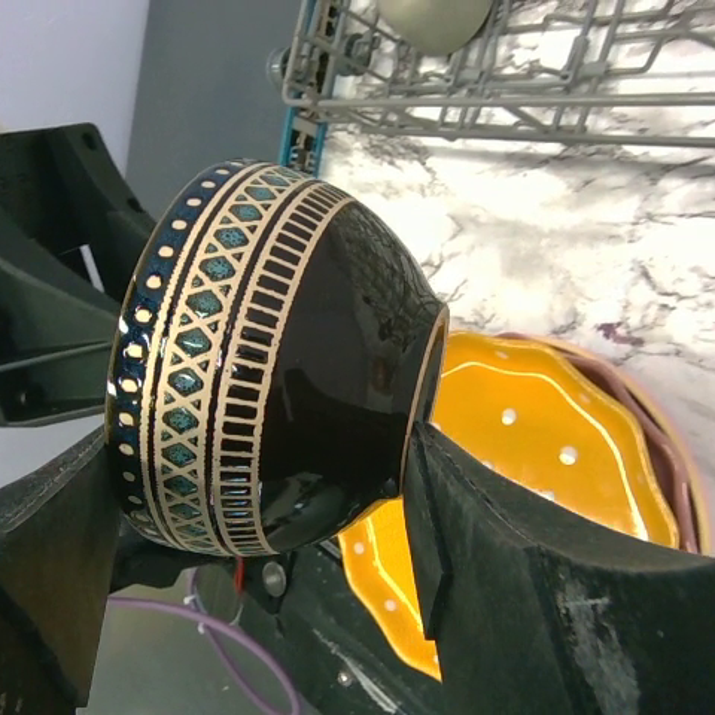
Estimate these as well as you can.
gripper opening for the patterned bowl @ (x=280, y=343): 7.5 cm
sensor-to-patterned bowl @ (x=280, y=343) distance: 11.7 cm
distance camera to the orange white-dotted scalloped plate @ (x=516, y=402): 30.9 cm
